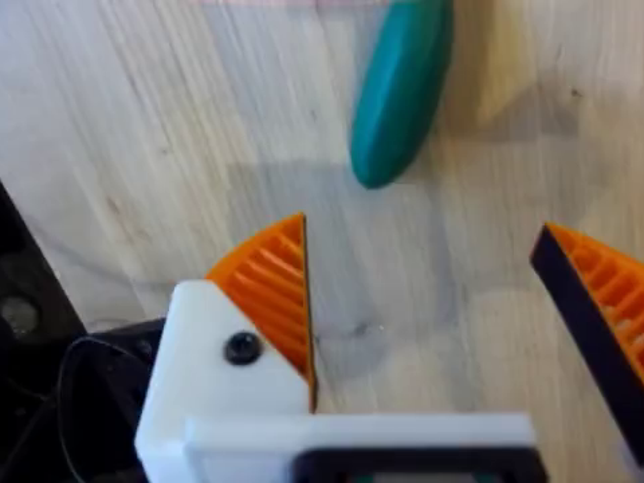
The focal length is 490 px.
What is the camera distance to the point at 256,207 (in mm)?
259

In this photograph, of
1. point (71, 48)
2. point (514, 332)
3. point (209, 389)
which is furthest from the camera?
point (514, 332)

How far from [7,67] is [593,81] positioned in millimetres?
286

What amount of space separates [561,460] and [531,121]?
0.676ft

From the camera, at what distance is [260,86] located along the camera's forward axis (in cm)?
24.0

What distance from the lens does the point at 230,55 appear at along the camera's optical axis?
9.28 inches

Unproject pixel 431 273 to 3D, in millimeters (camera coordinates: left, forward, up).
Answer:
(-59, 269, -17)

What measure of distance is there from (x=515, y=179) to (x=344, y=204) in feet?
0.29

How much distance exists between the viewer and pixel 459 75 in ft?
0.78

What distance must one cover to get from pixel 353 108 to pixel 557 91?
0.10 meters

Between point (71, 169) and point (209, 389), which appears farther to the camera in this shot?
point (71, 169)

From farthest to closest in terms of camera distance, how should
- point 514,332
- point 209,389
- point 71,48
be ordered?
1. point 514,332
2. point 71,48
3. point 209,389

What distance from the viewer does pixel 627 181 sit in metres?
0.25

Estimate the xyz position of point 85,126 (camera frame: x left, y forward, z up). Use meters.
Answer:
(0.121, 0.247, 0.059)

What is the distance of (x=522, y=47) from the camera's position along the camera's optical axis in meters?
0.23

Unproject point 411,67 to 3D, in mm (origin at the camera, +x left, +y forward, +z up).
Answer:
(-37, 207, 73)

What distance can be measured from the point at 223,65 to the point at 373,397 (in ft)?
0.67

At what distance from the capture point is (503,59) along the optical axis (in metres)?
0.24

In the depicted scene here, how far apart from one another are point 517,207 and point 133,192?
20.2 centimetres

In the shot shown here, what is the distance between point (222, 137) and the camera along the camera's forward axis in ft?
0.81

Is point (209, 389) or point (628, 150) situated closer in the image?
point (209, 389)

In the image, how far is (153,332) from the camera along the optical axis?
275mm
